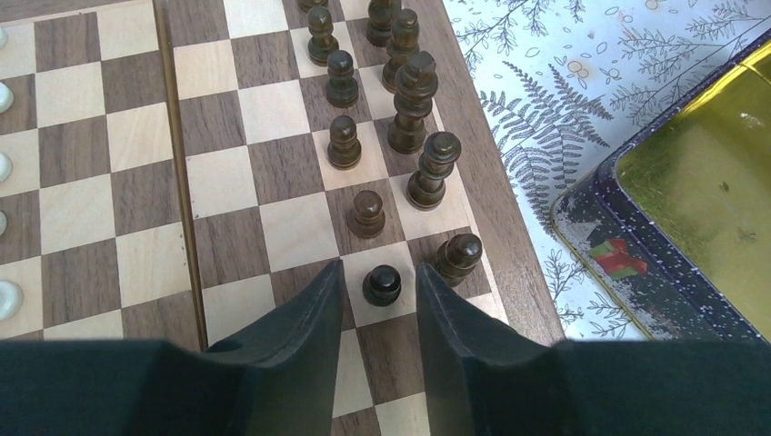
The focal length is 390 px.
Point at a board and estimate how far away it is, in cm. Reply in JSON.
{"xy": [95, 252], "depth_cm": 16.2}
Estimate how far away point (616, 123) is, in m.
0.225
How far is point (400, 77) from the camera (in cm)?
14.3
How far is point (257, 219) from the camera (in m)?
0.170
